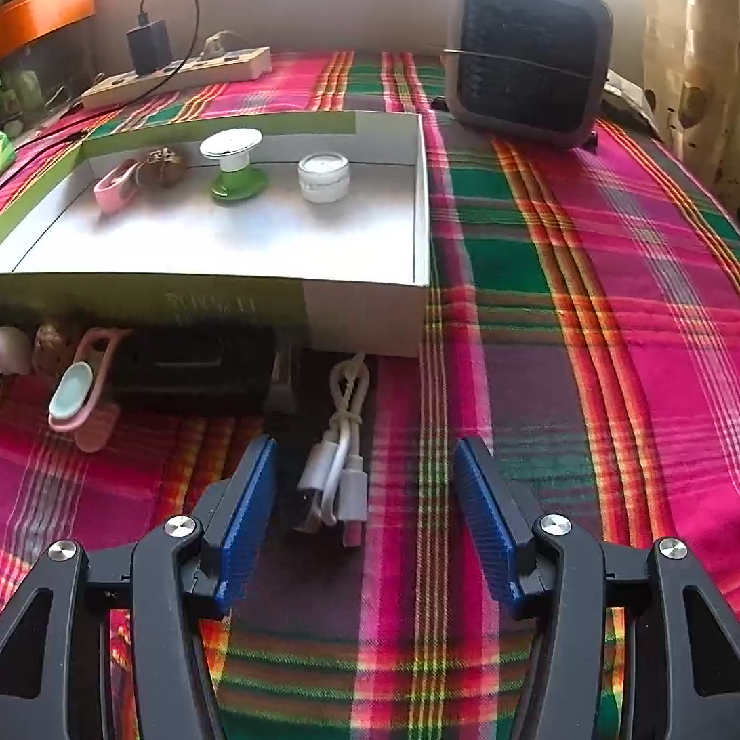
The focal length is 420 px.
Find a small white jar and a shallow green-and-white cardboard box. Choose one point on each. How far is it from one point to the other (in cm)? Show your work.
Small white jar: pixel (324, 179), depth ≈ 20.0 cm
Shallow green-and-white cardboard box: pixel (129, 299), depth ≈ 13.4 cm
Offset across the image ≈ 9.3 cm
Depth offset = 20.0 − 13.4 = 6.6 cm
Total distance = √(offset across the image² + depth offset²) = √(9.3² + 6.6²) = 11.4 cm
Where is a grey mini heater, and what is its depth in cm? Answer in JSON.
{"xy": [532, 69], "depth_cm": 22.3}
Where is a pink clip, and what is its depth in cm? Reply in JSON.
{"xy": [116, 188], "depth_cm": 20.7}
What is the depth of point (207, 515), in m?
0.080
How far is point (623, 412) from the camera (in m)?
0.133
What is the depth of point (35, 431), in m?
0.127
